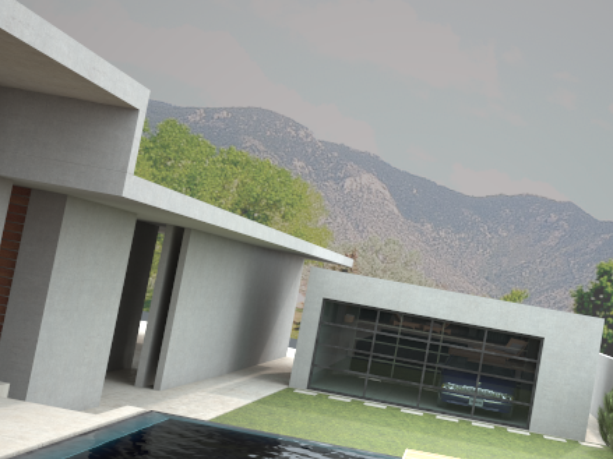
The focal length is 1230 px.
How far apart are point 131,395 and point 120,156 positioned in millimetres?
9022

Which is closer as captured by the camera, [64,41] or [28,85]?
[64,41]

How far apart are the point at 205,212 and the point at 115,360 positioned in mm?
8861

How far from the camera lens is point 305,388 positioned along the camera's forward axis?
2840 cm

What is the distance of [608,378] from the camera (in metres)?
33.5

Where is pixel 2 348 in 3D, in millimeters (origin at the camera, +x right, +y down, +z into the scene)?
(-3783, 1472, 15880)

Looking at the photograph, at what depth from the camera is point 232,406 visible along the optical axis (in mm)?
22182

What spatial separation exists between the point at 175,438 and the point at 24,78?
3964 millimetres

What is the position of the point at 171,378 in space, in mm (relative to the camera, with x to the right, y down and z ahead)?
(-2498, 2770, 23424)

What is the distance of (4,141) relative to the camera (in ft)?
43.2

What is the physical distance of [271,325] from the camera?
34.2 metres

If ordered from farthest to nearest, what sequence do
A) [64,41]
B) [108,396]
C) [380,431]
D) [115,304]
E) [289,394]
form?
[289,394] → [380,431] → [108,396] → [115,304] → [64,41]

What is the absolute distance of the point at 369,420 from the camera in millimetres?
24046

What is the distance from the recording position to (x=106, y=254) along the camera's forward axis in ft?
59.0

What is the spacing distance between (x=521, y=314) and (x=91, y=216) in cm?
1353

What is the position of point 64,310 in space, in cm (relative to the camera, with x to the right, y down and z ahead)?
(-316, 106, 1664)

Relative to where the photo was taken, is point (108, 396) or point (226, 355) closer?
point (108, 396)

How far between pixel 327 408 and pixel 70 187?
42.4 ft

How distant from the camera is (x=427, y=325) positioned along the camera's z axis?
28.3 m

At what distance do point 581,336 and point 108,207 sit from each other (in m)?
13.7

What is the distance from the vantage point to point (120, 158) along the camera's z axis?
13.0m

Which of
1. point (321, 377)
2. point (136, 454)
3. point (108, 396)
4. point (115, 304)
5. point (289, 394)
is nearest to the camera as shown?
point (136, 454)
